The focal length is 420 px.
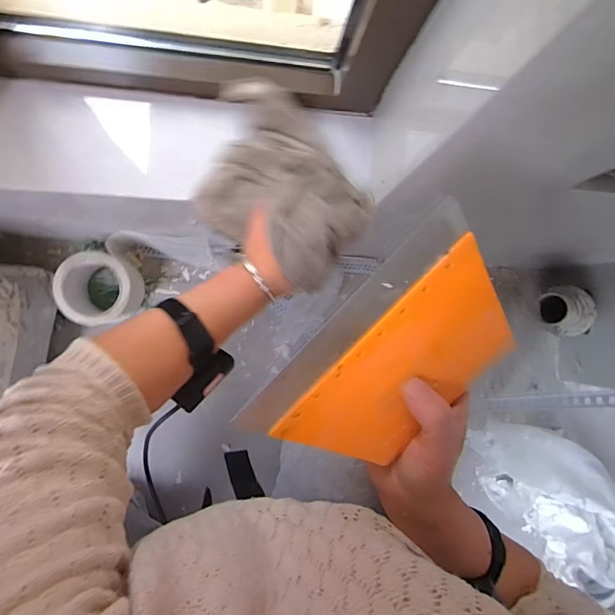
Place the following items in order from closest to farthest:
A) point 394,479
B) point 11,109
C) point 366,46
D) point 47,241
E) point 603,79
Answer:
point 394,479 < point 366,46 < point 11,109 < point 603,79 < point 47,241

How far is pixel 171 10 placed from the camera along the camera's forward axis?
0.541 metres

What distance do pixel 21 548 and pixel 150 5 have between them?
61.6cm

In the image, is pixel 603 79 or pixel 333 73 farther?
pixel 603 79

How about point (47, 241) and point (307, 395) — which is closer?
point (307, 395)

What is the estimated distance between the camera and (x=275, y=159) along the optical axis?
0.445 metres

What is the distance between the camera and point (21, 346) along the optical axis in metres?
0.595

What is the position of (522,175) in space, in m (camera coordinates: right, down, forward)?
(0.401, -0.246, 0.782)

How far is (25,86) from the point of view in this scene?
447 mm

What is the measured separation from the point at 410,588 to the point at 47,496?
223 mm

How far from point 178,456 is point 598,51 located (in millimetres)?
934

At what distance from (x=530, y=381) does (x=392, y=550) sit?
66.1 cm

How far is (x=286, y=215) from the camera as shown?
41.7 centimetres

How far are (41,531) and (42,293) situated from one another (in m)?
0.532

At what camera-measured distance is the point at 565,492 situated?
2.418 ft

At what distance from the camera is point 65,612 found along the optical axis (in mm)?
173

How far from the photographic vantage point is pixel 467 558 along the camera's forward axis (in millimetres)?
329

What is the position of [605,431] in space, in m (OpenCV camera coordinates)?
(0.626, 0.261, 0.880)

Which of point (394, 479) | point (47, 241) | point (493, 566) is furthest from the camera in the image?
point (47, 241)

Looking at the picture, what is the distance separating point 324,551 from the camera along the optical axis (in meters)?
0.306

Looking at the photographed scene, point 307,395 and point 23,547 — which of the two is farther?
point 307,395

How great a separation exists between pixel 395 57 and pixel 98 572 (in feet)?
1.487

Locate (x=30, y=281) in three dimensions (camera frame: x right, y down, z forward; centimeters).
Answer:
(-41.6, -3.8, 63.1)
